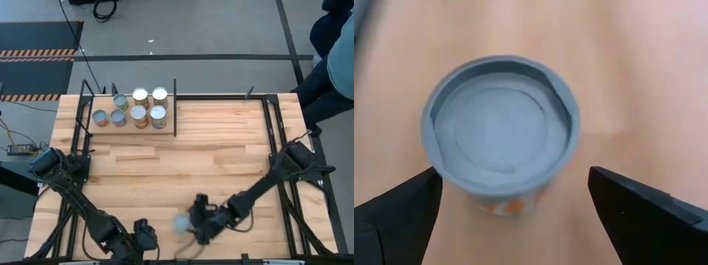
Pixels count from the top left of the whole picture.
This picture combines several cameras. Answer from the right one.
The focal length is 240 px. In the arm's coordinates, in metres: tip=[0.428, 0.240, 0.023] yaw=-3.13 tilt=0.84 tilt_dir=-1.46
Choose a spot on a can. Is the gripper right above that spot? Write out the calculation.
Can: pixel (502, 136)
Spot straight below the gripper: (519, 175)
Offset right in the picture ≈ -0.005 m
Offset up in the picture ≈ 0.007 m
Picture right, in the arm's axes = (cos(yaw), sin(yaw)) = (cos(-3.13), sin(-3.13)) = (-1.000, -0.012)
Picture up, in the arm's axes = (-sin(yaw), cos(yaw)) = (0.012, -1.000)
Move = offset right × picture right + offset up × picture up = -0.005 × (-1.000, -0.012) + 0.007 × (0.012, -1.000) = (0.005, -0.007) m
New position = tip + move = (0.428, 0.240) + (0.005, -0.007) = (0.433, 0.233) m
Length of the move = √(0.005² + (-0.007)²) = 0.009 m
Lined up (within 0.02 m)? 0.009 < 0.02, so yes
